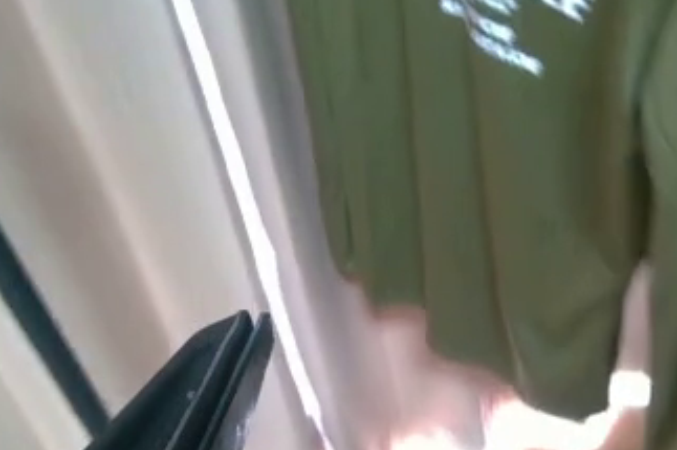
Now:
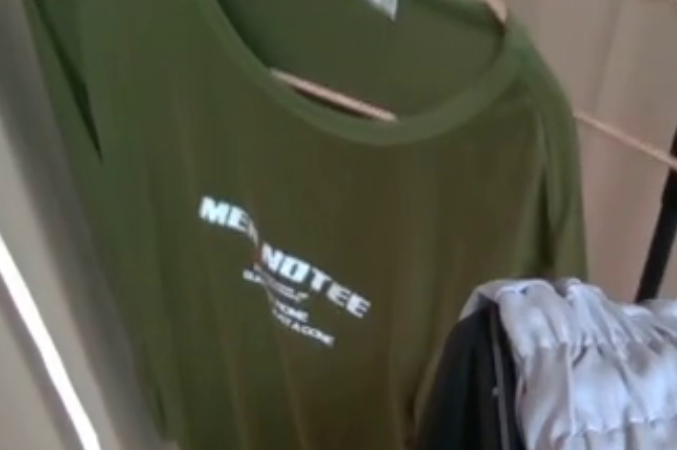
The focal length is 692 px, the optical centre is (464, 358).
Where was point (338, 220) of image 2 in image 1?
out of view
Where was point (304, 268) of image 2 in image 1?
out of view
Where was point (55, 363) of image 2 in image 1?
[236, 171]
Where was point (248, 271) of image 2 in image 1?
out of view
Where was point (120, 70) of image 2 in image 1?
out of view
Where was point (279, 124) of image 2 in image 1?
out of view
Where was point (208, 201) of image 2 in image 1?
out of view
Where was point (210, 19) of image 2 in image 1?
out of view
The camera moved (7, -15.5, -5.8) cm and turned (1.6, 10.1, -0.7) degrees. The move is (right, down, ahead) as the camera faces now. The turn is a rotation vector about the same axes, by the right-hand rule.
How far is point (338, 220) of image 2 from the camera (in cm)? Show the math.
Match in image 1: out of view, so can't triangulate
Depth by eye ≈ 39.2 cm
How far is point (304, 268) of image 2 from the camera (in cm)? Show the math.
Match in image 1: out of view, so can't triangulate
Depth by eye ≈ 43.9 cm
